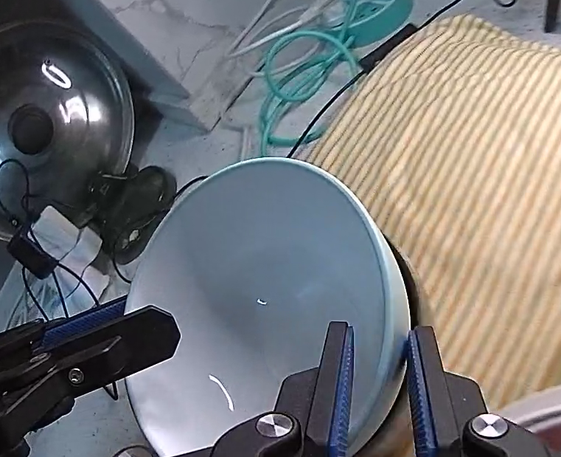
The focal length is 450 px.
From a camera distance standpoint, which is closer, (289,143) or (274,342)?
(274,342)

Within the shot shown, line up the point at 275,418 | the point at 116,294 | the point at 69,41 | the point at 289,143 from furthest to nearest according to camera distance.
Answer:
the point at 69,41 → the point at 116,294 → the point at 289,143 → the point at 275,418

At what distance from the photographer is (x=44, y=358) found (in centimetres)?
12.5

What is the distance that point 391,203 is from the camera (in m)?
0.31

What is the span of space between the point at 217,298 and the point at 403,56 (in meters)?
0.29

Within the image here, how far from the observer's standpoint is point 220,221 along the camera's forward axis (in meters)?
0.17

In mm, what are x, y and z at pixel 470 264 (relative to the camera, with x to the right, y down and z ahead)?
(112, 22, 253)

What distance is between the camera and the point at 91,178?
0.60 meters

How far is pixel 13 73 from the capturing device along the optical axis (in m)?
0.53

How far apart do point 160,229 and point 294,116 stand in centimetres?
33.7

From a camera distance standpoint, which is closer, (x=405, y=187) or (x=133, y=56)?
(x=405, y=187)

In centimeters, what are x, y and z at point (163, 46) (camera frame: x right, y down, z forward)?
(-14.7, -21.2, 50.1)

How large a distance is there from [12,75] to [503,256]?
62.3cm

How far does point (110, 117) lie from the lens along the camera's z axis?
0.61 m

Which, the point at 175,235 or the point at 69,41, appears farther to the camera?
the point at 69,41

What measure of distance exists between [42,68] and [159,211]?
284 millimetres

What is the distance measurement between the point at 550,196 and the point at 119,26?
467 mm

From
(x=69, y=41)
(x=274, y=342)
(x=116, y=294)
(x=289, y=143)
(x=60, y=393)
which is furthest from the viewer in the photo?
(x=69, y=41)

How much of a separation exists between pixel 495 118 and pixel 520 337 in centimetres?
16.1

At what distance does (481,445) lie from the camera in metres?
0.07

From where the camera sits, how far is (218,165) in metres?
0.52

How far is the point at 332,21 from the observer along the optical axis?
47.0 cm

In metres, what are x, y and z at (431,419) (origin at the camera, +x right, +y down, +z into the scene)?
(0.027, 0.037, 0.078)
